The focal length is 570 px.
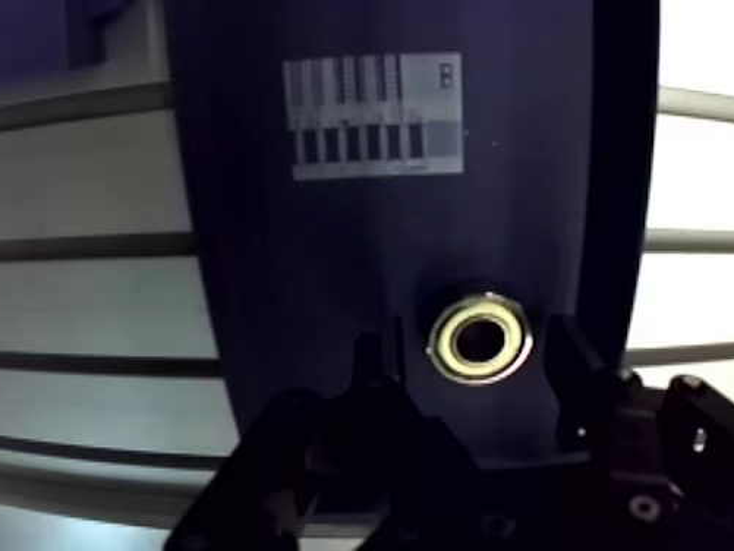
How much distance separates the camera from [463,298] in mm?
174

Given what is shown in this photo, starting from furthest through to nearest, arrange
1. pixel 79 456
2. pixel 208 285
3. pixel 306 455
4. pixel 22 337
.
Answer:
pixel 79 456, pixel 22 337, pixel 208 285, pixel 306 455

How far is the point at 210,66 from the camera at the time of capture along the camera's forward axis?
14.9 cm

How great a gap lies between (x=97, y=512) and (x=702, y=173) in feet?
0.96

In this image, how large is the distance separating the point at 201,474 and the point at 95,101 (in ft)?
0.52

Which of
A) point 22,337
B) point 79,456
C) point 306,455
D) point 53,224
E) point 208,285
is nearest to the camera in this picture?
point 306,455

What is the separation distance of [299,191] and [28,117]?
10.1 centimetres

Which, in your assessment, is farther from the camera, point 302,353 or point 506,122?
point 302,353

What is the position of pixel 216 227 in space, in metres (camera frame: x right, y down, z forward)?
(-0.046, -0.015, 0.167)

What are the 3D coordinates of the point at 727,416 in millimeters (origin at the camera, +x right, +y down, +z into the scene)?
(85, 33, 110)

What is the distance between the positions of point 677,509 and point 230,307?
0.451 feet

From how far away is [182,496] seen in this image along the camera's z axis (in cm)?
23.4

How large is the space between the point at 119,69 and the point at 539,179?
0.14 m

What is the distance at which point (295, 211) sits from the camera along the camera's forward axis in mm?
168

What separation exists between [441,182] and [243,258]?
0.07 metres

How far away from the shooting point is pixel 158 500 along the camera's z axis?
9.17 inches

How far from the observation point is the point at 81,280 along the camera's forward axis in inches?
7.36

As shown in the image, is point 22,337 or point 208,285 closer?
point 208,285

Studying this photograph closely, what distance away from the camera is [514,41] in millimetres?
146

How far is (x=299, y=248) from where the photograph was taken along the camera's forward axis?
0.570ft

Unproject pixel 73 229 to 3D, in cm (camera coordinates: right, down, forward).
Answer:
(-10.3, -1.6, 17.8)

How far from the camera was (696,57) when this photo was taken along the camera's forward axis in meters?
0.15

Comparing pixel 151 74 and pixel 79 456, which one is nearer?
pixel 151 74
